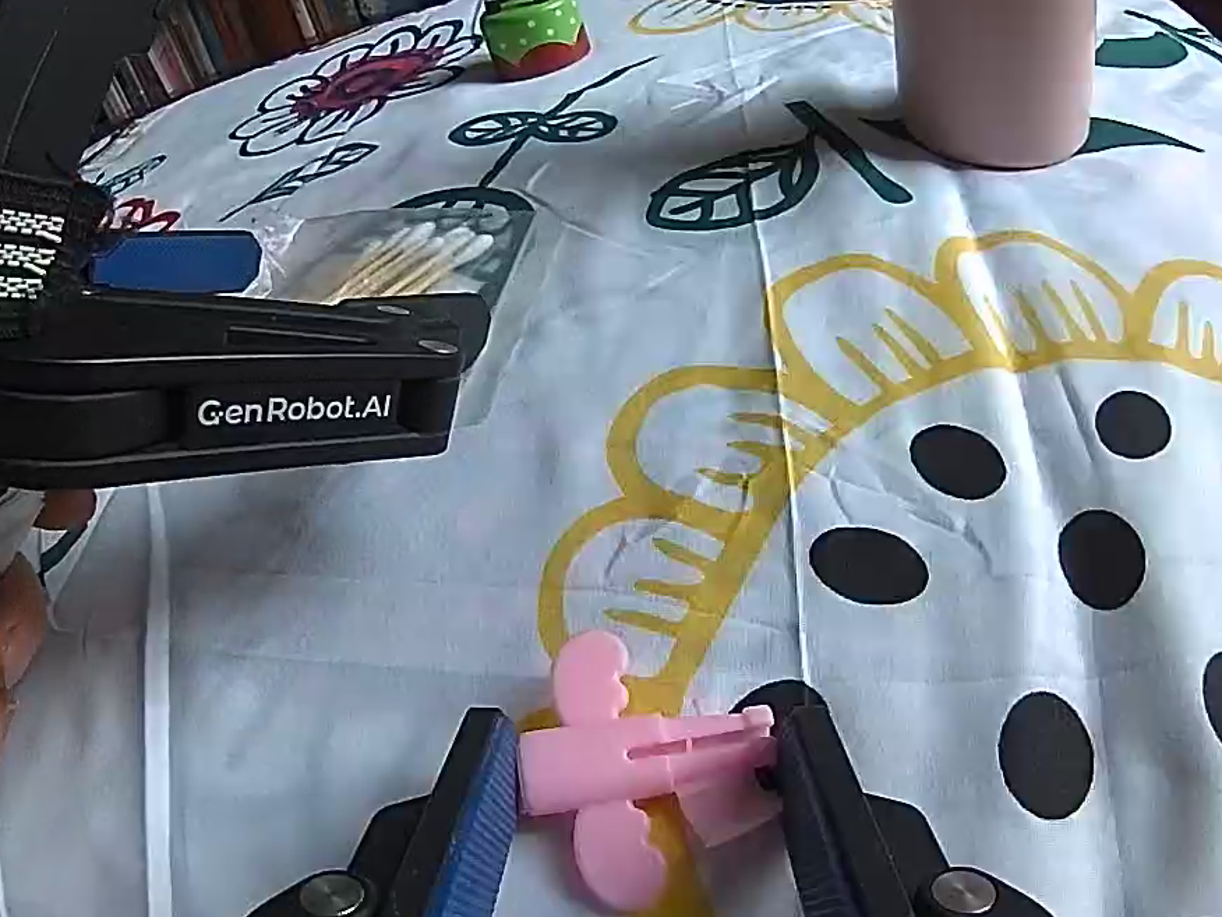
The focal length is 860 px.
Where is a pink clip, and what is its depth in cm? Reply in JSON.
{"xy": [606, 761], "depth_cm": 12.4}
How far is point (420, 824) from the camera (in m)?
0.092
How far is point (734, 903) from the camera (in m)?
0.113
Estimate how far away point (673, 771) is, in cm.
12.3
